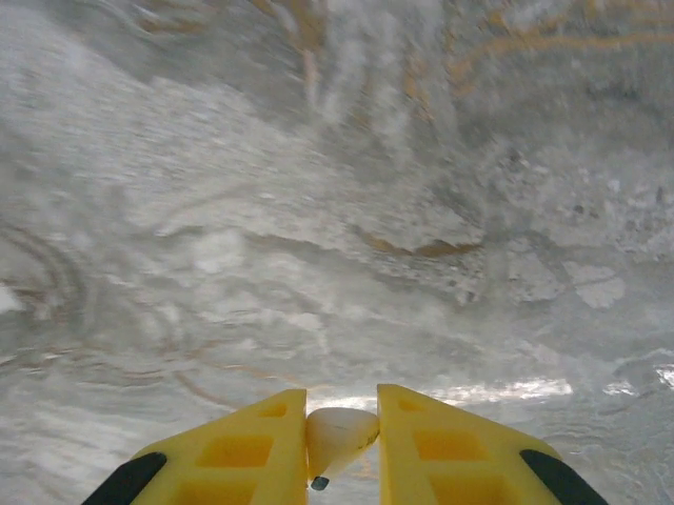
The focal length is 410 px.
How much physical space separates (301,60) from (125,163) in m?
0.083

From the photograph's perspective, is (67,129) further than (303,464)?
Yes

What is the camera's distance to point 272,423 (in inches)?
2.92

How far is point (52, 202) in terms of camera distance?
0.178 meters

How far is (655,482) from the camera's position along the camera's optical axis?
120mm

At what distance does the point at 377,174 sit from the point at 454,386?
7.4 centimetres

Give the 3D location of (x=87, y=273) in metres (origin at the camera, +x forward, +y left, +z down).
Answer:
(0.180, 0.111, 0.009)

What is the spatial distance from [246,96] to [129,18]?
55 millimetres

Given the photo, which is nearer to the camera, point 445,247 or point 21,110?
point 445,247

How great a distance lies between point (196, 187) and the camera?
0.497ft

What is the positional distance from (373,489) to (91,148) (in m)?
0.174

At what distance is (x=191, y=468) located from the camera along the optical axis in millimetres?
61

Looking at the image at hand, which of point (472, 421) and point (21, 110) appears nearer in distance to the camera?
point (472, 421)

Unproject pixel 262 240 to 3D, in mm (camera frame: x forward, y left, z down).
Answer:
(147, 27, -4)

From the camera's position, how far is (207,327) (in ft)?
0.539

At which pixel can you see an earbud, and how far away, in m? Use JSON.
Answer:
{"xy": [339, 433], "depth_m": 0.091}

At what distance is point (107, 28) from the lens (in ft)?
0.490

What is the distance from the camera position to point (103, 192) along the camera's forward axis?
0.167m
